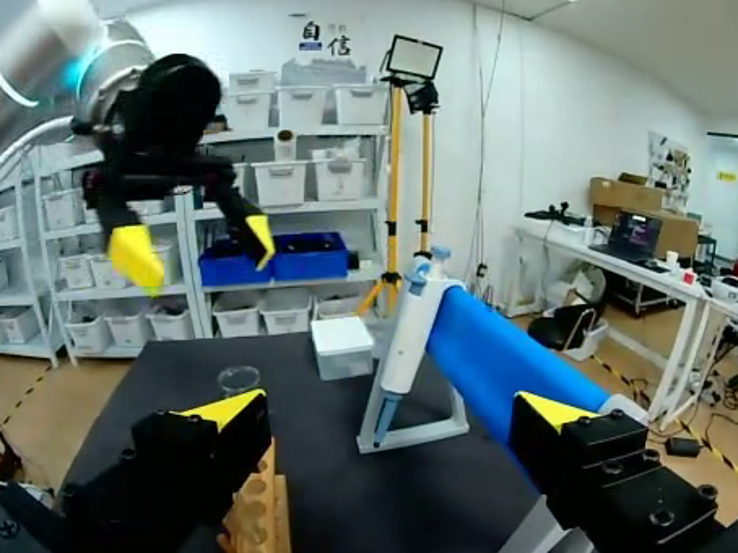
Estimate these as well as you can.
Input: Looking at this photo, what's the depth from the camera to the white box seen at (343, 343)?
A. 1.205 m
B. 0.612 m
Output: B. 0.612 m
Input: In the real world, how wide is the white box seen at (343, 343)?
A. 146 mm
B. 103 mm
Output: B. 103 mm
